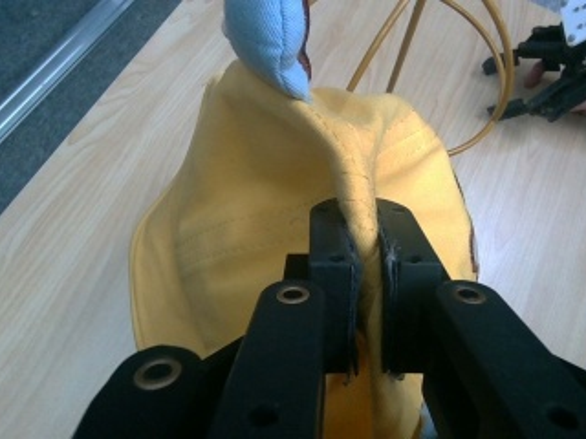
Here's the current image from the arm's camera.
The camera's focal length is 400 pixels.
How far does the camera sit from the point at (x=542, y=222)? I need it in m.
About 0.426 meters.
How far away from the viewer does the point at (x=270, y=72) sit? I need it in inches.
3.9 inches.
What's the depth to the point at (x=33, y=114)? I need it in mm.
Its depth is about 1162 millimeters.
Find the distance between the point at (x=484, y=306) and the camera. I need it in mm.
I'd estimate 68 millimeters.
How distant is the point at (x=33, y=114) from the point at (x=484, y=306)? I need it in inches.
Looks like 54.0 inches.
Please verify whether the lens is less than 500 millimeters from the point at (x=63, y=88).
No.
